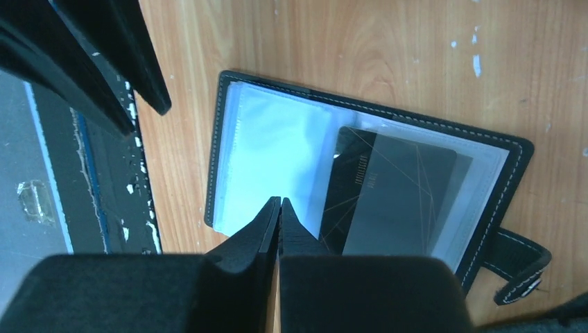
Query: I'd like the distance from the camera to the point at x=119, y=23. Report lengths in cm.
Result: 9.1
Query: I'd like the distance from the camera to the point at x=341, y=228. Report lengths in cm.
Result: 16.0
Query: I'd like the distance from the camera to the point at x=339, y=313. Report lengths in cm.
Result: 3.0
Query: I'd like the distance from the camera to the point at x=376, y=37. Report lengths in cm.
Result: 14.0
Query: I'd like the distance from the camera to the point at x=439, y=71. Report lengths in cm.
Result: 13.3
